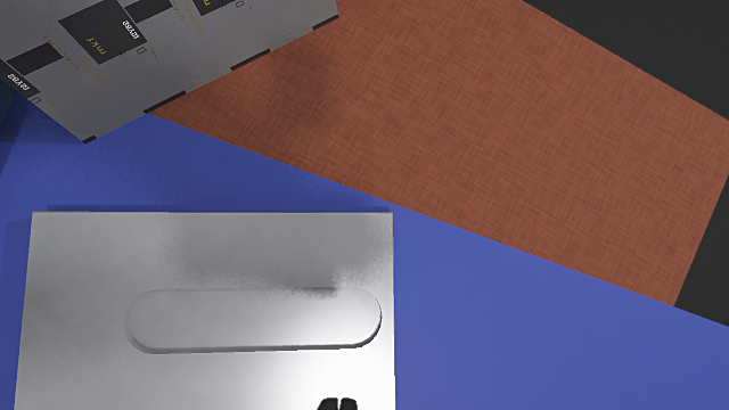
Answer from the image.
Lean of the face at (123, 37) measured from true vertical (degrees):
23 deg
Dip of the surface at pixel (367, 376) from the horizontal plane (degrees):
0 deg
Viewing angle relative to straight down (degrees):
8 deg
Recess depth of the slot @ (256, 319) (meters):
0.005 metres
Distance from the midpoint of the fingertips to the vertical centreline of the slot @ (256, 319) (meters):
0.042 metres
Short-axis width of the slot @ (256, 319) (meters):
0.030 metres
